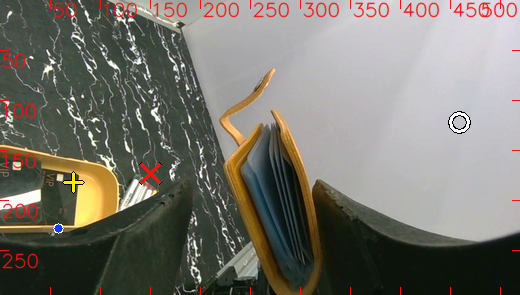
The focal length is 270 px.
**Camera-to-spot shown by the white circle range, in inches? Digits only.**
24.1

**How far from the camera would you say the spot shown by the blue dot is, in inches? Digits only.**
14.1

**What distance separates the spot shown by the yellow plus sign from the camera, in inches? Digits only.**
16.5

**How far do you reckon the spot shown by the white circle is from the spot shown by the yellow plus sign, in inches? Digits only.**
31.6

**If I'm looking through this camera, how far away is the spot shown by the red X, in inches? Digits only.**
22.5

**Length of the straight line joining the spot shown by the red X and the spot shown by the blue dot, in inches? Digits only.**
8.9

